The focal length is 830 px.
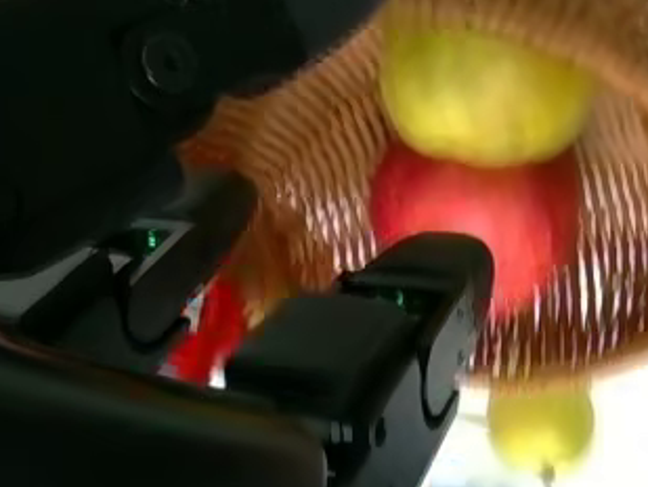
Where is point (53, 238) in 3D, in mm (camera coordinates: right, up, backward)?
(-27, 1, -82)

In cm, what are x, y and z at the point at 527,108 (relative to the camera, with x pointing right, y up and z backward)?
(6.0, 4.0, -24.2)

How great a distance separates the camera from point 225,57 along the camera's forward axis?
91 millimetres

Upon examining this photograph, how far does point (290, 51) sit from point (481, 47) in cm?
14.9

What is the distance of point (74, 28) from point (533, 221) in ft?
0.756

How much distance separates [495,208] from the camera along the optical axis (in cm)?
28.5

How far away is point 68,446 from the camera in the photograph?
0.223ft

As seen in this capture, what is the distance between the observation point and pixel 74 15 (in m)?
0.082

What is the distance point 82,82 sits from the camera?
8.2 centimetres

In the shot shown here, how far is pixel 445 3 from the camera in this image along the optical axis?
7.86 inches

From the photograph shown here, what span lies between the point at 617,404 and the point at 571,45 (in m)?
0.474

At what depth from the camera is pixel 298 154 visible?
0.324m

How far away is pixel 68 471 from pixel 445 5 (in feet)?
0.527

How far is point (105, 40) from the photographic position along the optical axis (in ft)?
0.273

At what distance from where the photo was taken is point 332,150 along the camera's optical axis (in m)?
0.323

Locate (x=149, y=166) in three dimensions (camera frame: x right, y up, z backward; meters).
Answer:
(-0.018, 0.008, -0.087)
